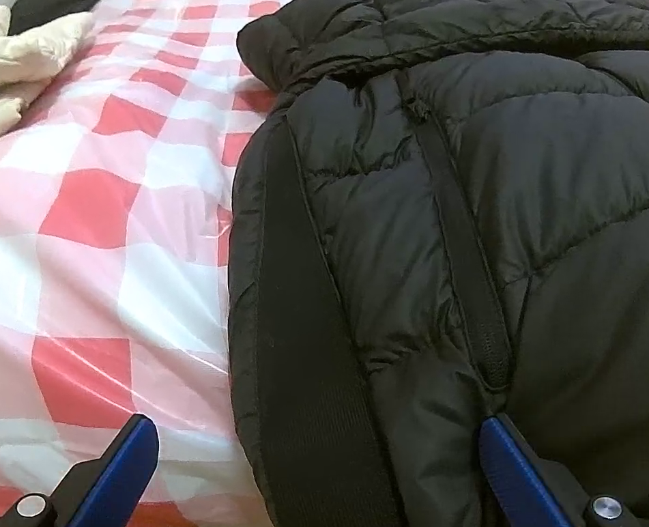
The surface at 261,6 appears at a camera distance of 619 millimeters.
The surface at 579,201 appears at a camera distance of 126 millimeters.
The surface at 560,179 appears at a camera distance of 134 millimeters.
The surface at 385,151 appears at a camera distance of 205 millimeters.
